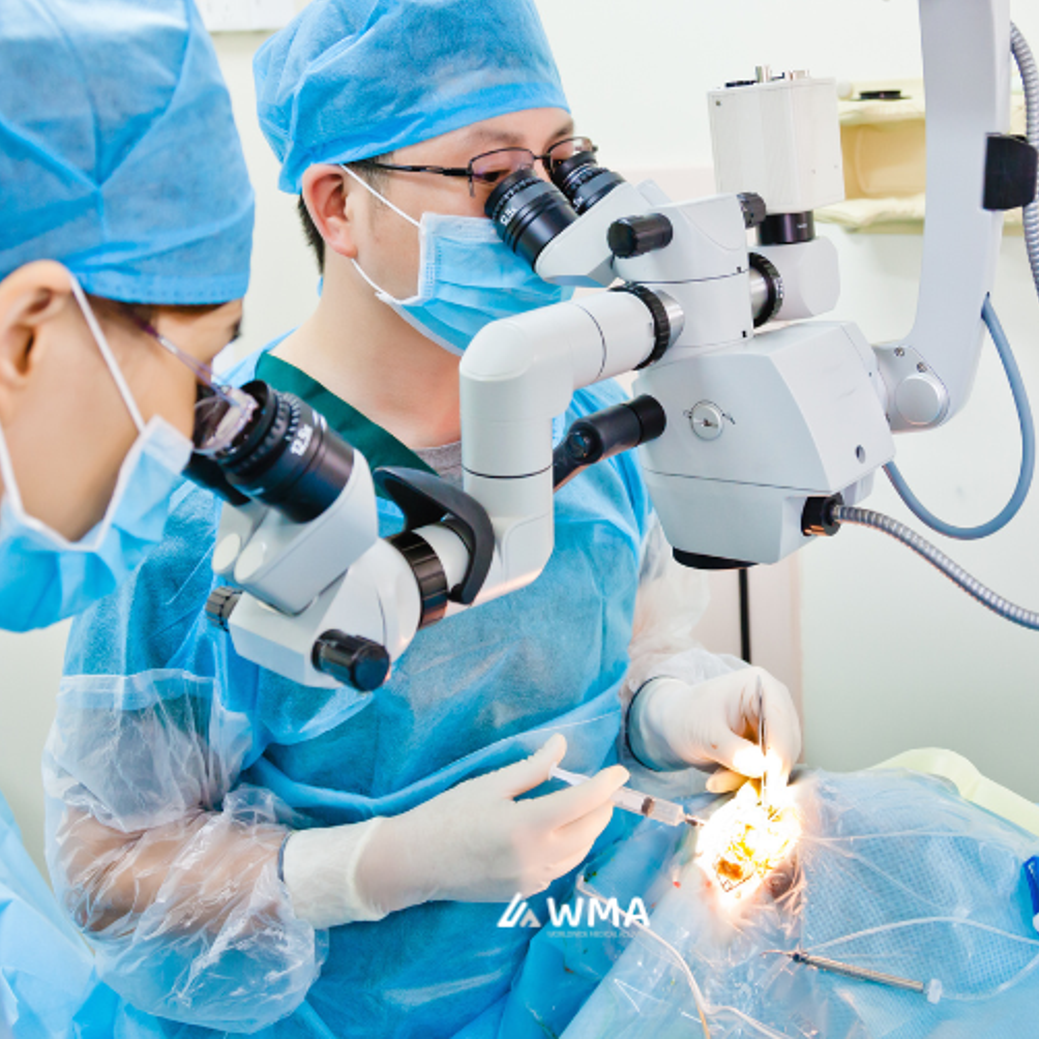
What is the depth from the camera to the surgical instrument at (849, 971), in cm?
104.4
